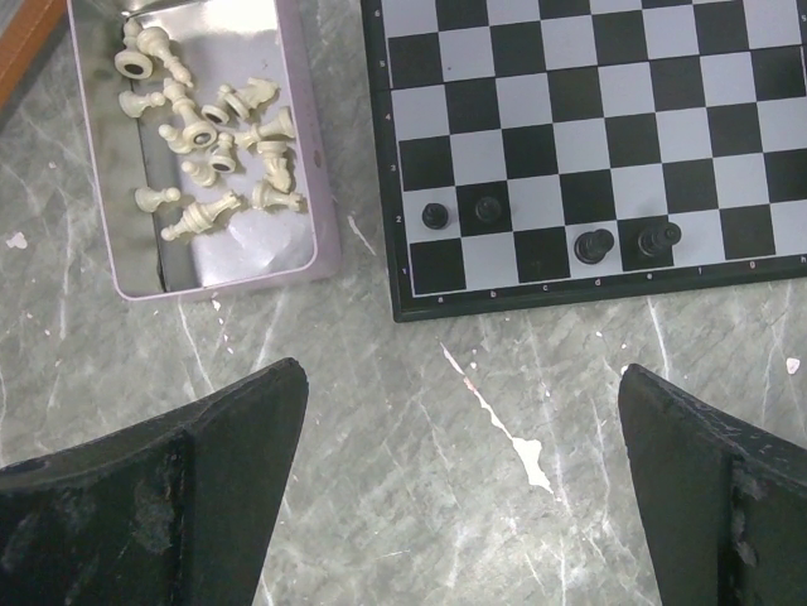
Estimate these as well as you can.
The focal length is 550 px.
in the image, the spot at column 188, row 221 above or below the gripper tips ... above
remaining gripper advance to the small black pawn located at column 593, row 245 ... 0.136 meters
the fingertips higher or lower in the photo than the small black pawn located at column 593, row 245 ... lower
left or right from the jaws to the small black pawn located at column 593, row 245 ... right
